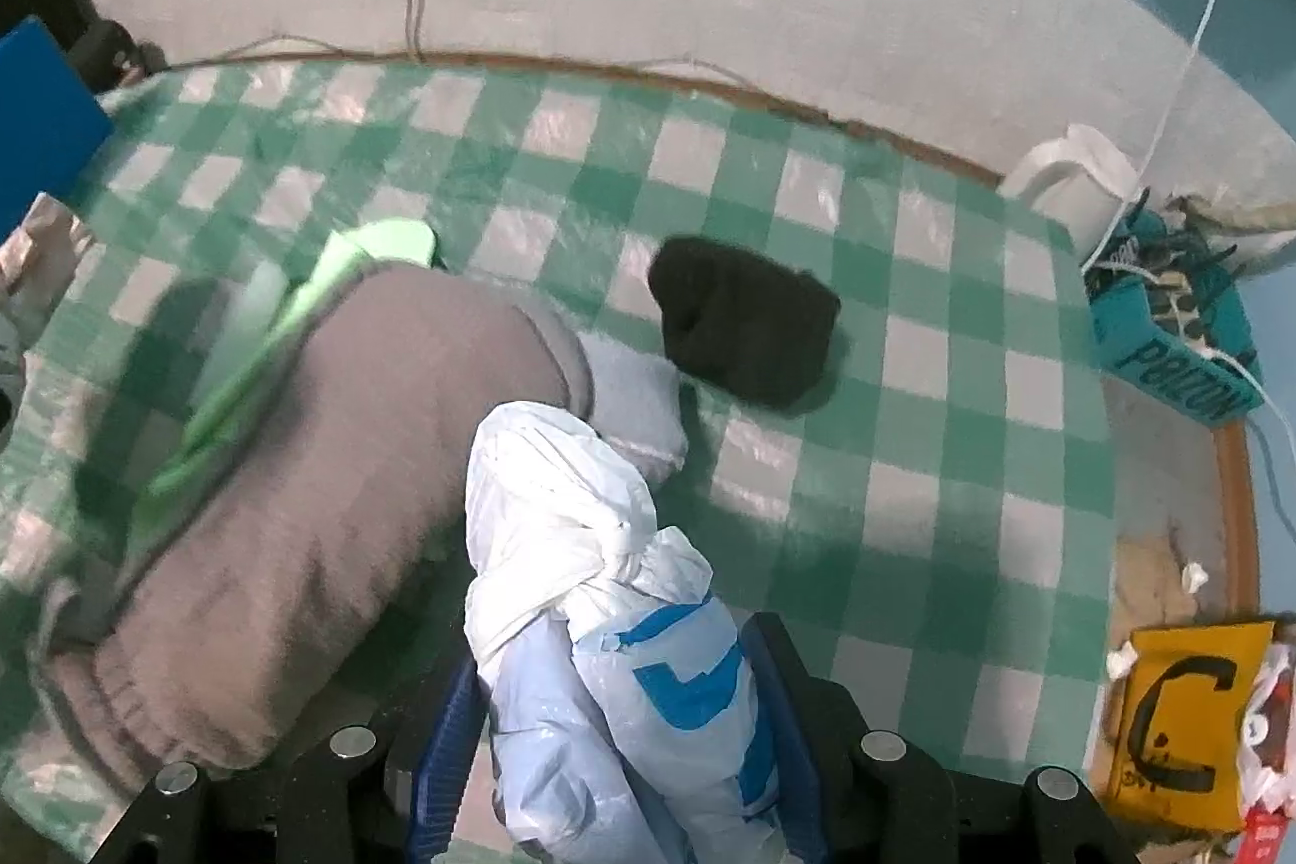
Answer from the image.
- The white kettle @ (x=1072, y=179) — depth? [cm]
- ~48.9 cm
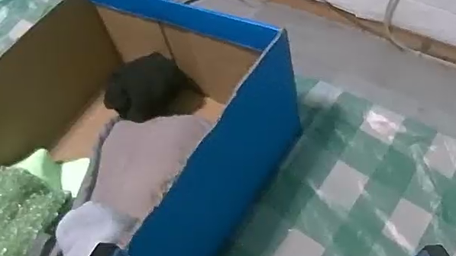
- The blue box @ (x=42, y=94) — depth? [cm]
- ~40.3 cm
